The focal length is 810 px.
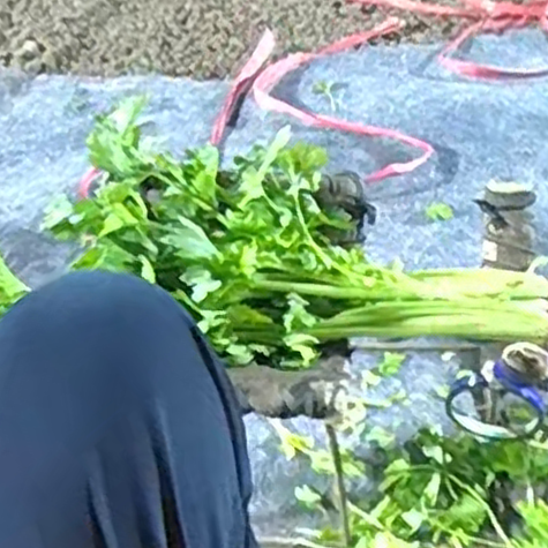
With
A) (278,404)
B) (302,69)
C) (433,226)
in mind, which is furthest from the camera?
(302,69)

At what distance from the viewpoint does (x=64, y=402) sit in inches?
14.64

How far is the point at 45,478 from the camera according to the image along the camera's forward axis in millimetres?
370

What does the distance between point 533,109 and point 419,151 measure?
6.80 inches

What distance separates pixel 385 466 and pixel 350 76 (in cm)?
62.2

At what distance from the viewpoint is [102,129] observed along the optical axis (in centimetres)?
69.2

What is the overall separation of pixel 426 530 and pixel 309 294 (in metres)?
0.271

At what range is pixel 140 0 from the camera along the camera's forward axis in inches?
56.81

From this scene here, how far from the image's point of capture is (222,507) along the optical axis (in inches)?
15.77

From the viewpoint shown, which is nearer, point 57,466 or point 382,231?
point 57,466

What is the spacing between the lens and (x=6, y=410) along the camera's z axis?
0.370m

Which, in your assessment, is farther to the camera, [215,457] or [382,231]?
[382,231]

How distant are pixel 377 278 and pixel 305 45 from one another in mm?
706

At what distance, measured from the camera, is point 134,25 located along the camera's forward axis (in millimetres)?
1384

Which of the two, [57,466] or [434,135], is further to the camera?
[434,135]

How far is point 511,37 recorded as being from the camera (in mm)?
1234

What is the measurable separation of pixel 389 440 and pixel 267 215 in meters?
0.288

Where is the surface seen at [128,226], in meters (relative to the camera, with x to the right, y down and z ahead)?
(-0.116, -0.038, 0.651)

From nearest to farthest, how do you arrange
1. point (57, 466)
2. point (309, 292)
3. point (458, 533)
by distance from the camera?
point (57, 466), point (309, 292), point (458, 533)

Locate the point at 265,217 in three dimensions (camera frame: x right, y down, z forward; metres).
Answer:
(-0.007, -0.048, 0.686)

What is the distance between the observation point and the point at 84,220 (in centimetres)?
65.5

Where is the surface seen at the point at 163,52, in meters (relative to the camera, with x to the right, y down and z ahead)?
(-0.180, -0.360, 1.319)

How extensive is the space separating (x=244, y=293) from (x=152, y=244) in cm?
8.4
